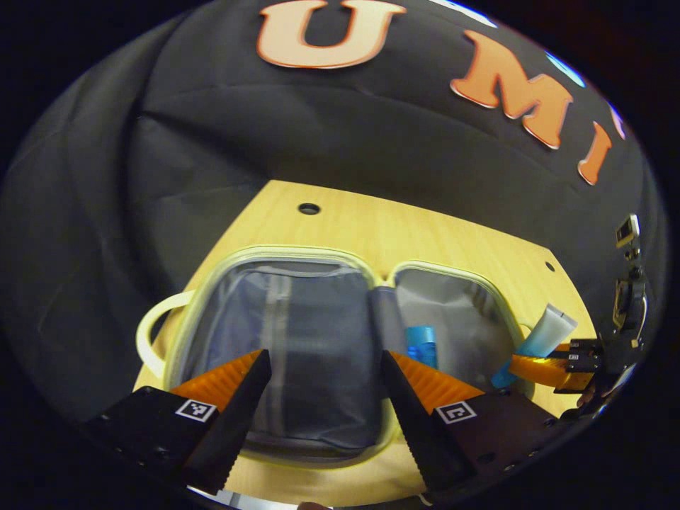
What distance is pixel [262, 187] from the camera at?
61.6 cm
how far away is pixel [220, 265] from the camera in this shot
28.7 cm
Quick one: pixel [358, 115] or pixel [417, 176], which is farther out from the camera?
Pixel [417, 176]
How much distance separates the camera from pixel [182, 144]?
42.9 cm
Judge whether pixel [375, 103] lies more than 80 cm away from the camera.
No
